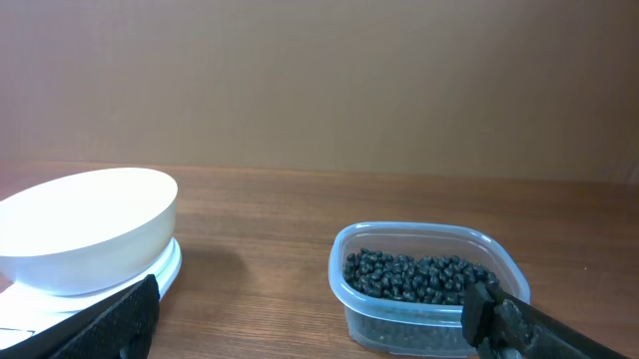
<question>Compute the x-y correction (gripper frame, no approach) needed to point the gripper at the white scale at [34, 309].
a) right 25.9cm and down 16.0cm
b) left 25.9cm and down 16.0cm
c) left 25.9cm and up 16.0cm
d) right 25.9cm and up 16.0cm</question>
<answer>b</answer>
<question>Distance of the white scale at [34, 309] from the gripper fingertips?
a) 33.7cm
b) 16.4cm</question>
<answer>a</answer>
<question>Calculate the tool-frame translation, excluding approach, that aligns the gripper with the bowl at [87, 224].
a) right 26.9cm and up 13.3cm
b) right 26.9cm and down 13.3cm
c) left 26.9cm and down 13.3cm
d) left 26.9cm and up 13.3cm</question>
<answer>c</answer>
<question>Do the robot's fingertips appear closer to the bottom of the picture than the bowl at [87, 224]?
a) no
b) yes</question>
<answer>b</answer>
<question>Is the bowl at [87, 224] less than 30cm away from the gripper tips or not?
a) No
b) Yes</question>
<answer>a</answer>
